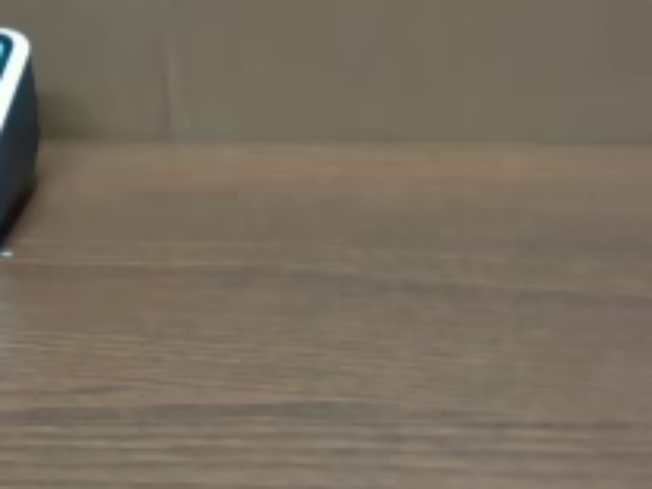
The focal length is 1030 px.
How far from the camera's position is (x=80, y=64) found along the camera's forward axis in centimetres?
62.6

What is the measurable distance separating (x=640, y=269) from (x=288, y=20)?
0.238m

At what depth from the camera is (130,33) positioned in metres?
0.612

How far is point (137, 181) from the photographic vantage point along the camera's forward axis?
59.1 centimetres

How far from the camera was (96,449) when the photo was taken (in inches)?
15.13

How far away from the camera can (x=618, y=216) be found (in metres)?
0.544

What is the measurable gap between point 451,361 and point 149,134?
0.949 ft

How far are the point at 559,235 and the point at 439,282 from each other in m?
0.075

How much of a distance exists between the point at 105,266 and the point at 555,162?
26.1 cm

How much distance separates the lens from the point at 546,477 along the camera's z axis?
37.7 cm

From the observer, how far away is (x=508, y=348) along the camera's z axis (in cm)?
44.5

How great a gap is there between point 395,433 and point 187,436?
78 mm

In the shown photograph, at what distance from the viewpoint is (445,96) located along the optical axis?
0.614 metres

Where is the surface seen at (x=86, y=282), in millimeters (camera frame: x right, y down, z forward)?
(-117, 19, 491)

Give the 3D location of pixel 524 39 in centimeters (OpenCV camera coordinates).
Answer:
(10.7, -11.5, 59.4)

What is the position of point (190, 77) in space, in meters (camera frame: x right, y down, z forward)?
(-0.084, -0.103, 0.623)

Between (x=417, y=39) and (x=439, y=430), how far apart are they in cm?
27.4

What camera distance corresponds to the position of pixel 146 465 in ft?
1.240
